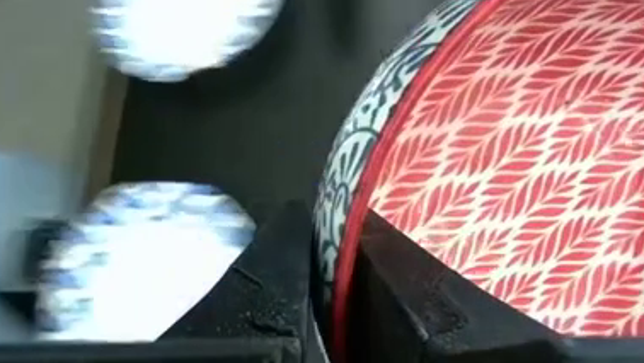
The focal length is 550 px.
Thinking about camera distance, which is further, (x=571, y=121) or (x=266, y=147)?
(x=266, y=147)

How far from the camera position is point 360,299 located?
3.34 inches

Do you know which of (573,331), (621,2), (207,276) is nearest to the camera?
(621,2)

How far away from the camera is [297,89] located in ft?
1.620

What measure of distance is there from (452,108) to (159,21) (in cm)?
48.0

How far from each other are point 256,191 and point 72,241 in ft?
0.533

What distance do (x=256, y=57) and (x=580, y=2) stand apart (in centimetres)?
42.4

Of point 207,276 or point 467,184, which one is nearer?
point 467,184

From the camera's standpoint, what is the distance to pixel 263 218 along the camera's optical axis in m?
0.465

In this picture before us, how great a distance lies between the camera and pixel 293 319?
0.064m

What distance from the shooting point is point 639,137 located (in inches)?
5.50

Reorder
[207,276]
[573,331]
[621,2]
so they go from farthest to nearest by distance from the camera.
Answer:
[207,276]
[573,331]
[621,2]

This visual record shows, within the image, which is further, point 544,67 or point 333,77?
point 333,77

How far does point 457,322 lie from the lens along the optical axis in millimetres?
64

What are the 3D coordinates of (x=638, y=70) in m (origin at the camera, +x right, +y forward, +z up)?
(0.073, 0.132, 0.026)

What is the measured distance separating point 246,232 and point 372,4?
0.235 m

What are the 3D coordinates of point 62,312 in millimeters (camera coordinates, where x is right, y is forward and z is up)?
(-217, 451, -109)

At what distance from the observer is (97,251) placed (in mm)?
472

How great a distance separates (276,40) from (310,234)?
45.2 centimetres

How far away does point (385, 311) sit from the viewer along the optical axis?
0.241ft

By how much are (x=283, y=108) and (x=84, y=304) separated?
24.2cm

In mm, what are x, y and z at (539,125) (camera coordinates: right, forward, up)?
(52, 135, 14)

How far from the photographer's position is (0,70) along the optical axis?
1.693 metres
